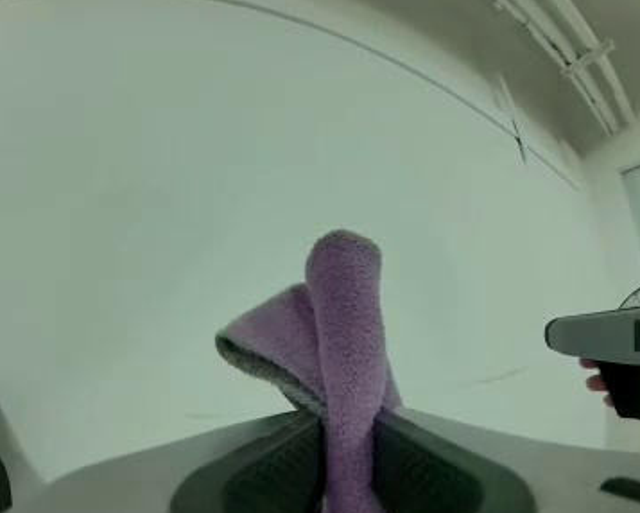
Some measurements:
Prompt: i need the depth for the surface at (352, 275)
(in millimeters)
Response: 109 mm

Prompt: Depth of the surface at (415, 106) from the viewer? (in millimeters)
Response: 803 mm

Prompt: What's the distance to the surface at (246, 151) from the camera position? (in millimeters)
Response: 550 mm

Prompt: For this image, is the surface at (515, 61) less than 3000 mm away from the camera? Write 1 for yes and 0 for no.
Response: 1

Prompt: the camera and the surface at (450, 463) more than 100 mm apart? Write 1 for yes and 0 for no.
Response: 0

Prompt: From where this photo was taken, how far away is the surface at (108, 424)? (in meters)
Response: 0.34 m

